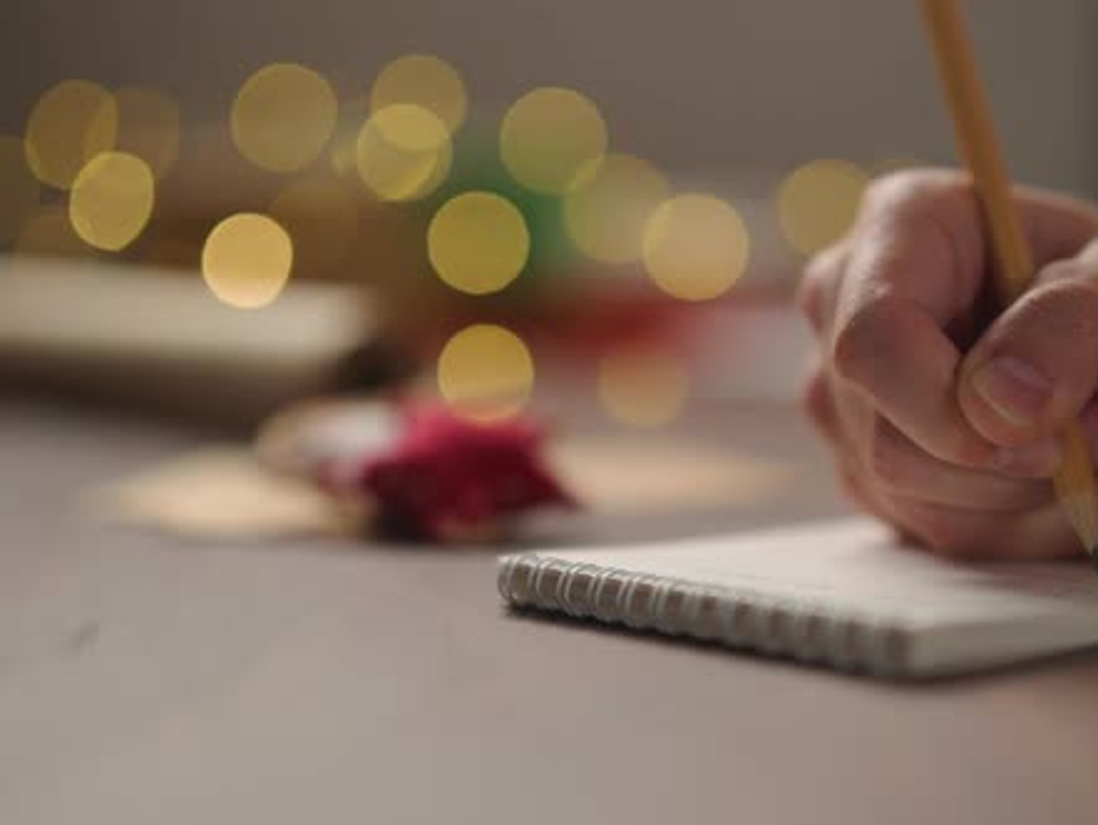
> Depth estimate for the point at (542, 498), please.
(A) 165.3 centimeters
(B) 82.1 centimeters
B
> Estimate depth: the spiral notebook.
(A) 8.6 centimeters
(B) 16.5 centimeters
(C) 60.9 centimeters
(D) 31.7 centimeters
C
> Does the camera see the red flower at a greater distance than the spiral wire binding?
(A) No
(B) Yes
B
